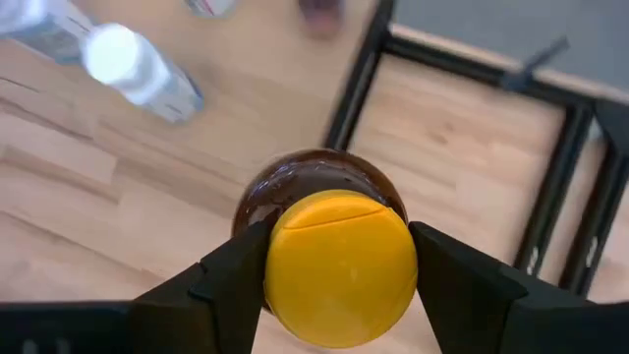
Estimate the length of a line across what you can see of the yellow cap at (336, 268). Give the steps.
Physical span ≈ 4.5 cm
Edges: (266, 268), (416, 268)
Apparent span = 416 - 266 = 150 px
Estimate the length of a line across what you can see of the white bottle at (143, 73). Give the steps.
Physical span ≈ 3.9 cm
Edges: (127, 99), (157, 52)
Apparent span = √((157 - 127)² + (99 - 52)²) = 56 px
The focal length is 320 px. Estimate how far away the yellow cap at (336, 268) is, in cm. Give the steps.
Distance from the camera = focal length · physical span / apparent span = 320 · 4.5 / 150 = 9.6 cm
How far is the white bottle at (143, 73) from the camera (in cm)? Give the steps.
Distance from the camera = focal length · physical span / apparent span = 320 · 3.9 / 56 = 22.3 cm
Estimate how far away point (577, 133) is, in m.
0.376
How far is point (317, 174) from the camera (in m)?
0.123
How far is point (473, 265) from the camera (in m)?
0.072
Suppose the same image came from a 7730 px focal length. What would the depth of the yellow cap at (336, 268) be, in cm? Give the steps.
Distance from the camera = focal length · physical span / apparent span = 7730 · 4.5 / 150 = 231.9 cm
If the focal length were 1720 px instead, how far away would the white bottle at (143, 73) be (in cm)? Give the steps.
Distance from the camera = focal length · physical span / apparent span = 1720 · 3.9 / 56 = 119.8 cm
